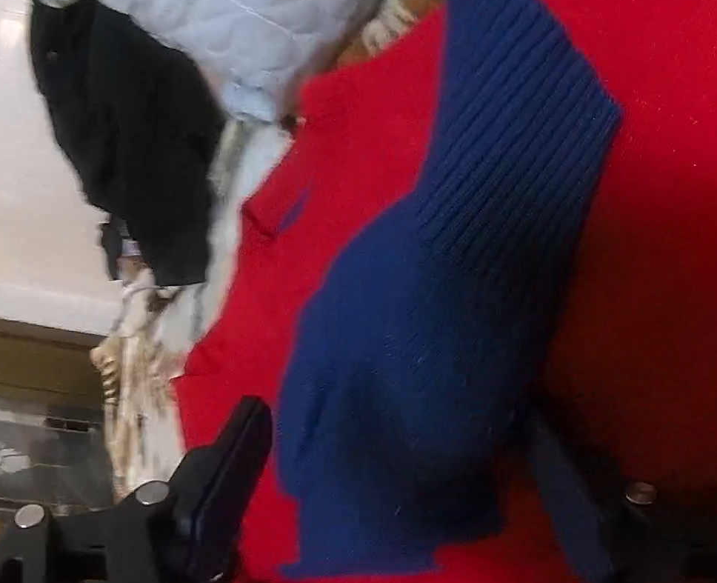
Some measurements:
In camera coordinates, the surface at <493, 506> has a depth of 11.4cm.
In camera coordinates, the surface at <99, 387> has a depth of 118.0cm.
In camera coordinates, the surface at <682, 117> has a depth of 7.9cm.
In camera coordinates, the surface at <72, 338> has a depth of 117.1cm.
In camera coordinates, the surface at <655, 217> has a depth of 8.5cm.
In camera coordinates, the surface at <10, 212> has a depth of 85.4cm.
